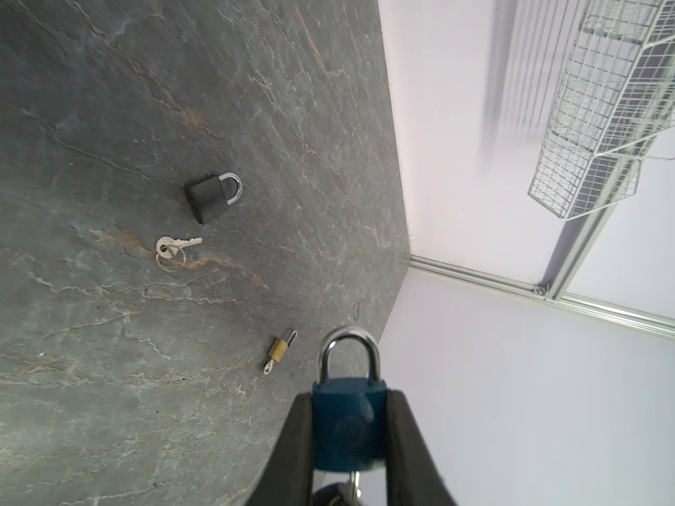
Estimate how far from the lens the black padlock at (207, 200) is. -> 24.3 centimetres
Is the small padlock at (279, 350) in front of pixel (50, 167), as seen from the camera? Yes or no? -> no
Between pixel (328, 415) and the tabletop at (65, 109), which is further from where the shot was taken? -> the tabletop at (65, 109)
